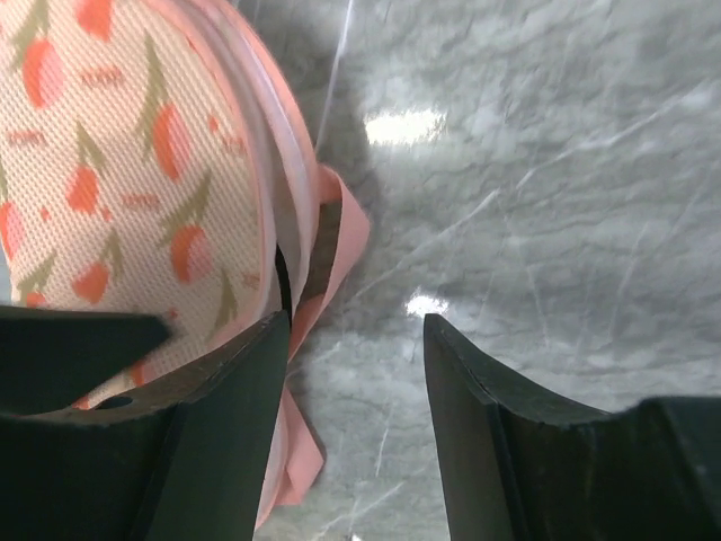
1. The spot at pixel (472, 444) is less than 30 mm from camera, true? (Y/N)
N
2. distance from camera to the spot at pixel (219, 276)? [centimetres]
19.2 cm
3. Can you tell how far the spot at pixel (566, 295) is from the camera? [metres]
0.180 m
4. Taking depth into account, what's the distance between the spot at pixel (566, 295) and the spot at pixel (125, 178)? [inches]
7.7 in
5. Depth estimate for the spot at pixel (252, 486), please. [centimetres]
10.7 cm
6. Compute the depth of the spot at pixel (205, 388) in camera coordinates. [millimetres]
84 mm
